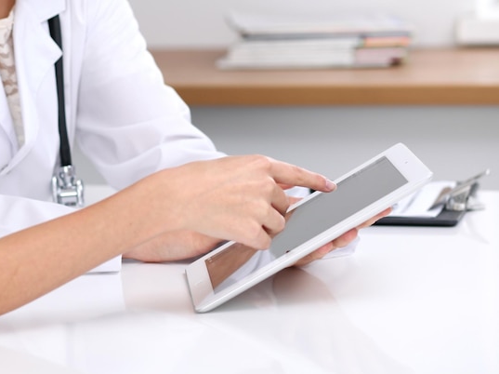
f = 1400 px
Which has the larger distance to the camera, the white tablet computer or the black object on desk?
The black object on desk

